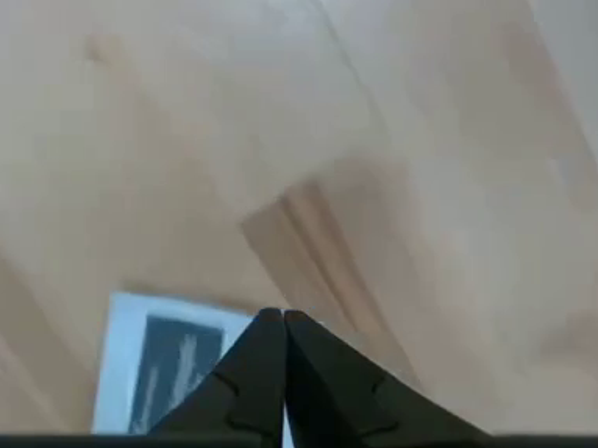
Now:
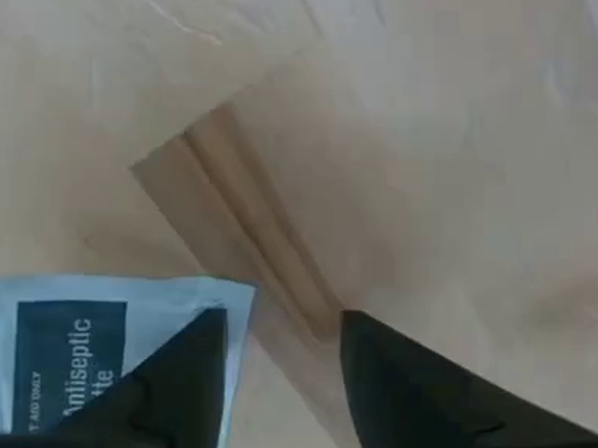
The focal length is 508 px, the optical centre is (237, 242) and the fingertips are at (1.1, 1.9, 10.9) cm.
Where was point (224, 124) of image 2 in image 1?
[311, 194]
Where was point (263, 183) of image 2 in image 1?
[337, 239]
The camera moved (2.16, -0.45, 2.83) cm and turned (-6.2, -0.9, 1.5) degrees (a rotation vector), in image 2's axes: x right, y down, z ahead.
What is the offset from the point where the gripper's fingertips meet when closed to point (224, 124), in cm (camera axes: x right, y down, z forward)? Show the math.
In image 1: (311, 194)
Lens distortion: small
Corrected for the turn = (311, 194) rotated by (6.2, 0.9, -1.5) degrees = (318, 135)
Shift in x = 318 - 224 = 94 px
Pixels from centre = 318 - 237 = 81 px
Depth = (focal length · move right - pixels from centre · move ahead) / shift = (508 · 2.16 - 81 · 2.83) / 94 = (1097.28 - 229.23) / 94 = 868.05 / 94 = 9.2 cm
Right of the camera = (x - centre x) · depth / focal length = (224 - 237) · 9.2 / 508 = -0.2 cm
Down from the camera = (y - centre y) · depth / focal length = (124 - 242) · 9.2 / 508 = -2.1 cm
From the fingertips = (right, down, depth) - fingertips = (-0.2, -2.1, 9.2) - (1.1, 1.9, 10.9) = (-1.3, -4.0, -1.7) cm
Is that point where the fingertips would close? no
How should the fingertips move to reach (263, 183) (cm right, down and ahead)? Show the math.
In image 1: (337, 239)
Lens distortion: small
Corrected for the turn = (337, 239) rotated by (6.2, 0.9, -1.5) degrees = (345, 181)
Shift in x = 345 - 263 = 82 px
Pixels from centre = 345 - 237 = 108 px
Depth = (focal length · move right - pixels from centre · move ahead) / shift = (508 · 2.16 - 108 · 2.83) / 82 = (1097.28 - 305.64) / 82 = 791.64 / 82 = 9.7 cm
Right of the camera = (x - centre x) · depth / focal length = (263 - 237) · 9.7 / 508 = 0.5 cm
Down from the camera = (y - centre y) · depth / focal length = (183 - 242) · 9.7 / 508 = -1.1 cm
From the fingertips = (right, down, depth) - fingertips = (0.5, -1.1, 9.7) - (1.1, 1.9, 10.9) = (-0.6, -3.0, -1.2) cm
Is that point where the fingertips would close? no
